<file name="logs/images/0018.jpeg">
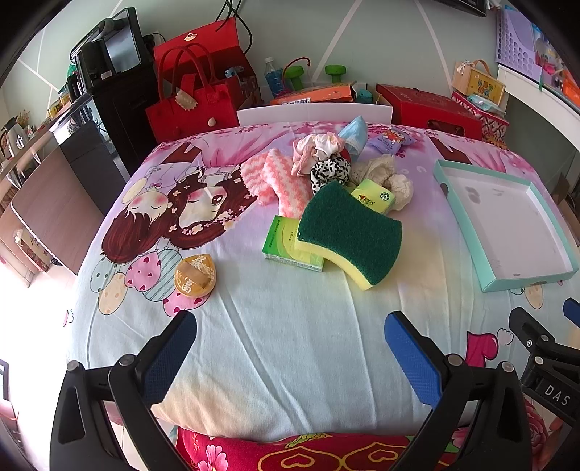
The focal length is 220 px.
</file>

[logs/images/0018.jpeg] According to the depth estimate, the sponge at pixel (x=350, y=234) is 8 inches from the camera.
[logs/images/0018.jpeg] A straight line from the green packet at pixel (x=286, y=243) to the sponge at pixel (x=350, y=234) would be 3 inches long.
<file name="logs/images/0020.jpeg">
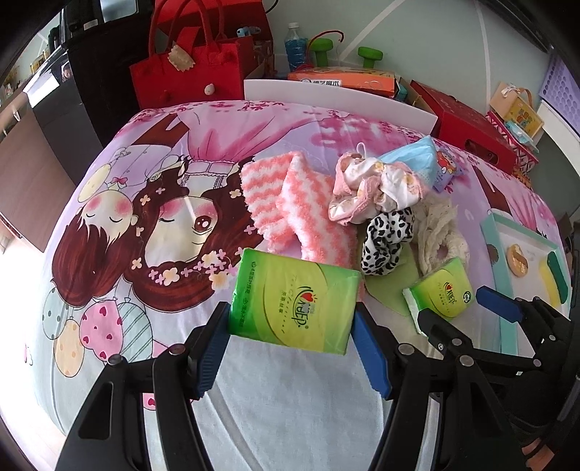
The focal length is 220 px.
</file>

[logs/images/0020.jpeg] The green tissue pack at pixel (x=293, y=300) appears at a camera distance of 4 inches.
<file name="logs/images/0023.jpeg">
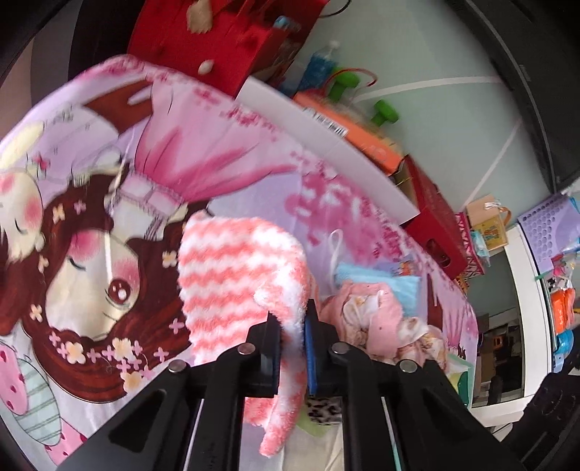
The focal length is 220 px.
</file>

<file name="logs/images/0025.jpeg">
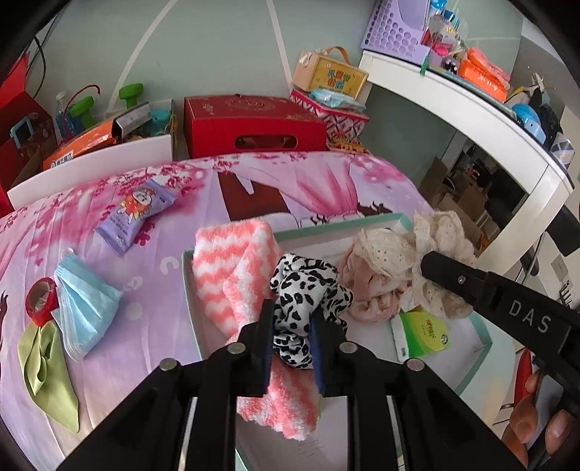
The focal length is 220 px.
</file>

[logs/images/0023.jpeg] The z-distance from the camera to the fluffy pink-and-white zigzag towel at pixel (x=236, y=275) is 5 inches.
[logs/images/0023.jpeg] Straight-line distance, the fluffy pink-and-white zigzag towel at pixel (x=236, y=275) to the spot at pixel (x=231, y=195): 4 inches.
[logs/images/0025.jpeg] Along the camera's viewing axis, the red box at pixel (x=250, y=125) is 17 inches out.
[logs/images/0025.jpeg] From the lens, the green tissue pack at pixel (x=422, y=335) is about 7 inches away.
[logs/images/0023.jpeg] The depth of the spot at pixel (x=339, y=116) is 14 inches.
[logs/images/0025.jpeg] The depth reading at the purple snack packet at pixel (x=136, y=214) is 8 inches.
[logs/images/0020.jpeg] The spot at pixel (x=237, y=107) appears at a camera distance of 13 inches.
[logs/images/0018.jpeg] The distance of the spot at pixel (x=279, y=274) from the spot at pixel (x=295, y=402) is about 5 inches.
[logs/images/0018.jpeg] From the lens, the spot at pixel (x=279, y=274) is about 9 inches away.
